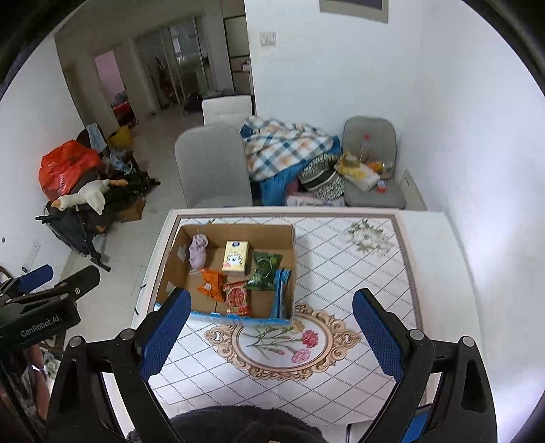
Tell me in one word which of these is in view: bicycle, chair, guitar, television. Chair
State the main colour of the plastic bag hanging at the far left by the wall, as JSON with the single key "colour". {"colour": "red"}
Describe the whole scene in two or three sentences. A table with a light, floral-patterned top stands in a white-walled room, with an open box of small packets and other items on it. Grey seats behind the table hold cloths and other belongings, and more things are piled along the left wall near a doorway. Black gripper parts reach in from the bottom and left edges of the view.
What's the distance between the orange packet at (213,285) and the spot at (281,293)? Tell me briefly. Close to 17.8 cm.
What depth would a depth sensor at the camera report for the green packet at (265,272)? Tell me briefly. Maybe 54.2 cm.
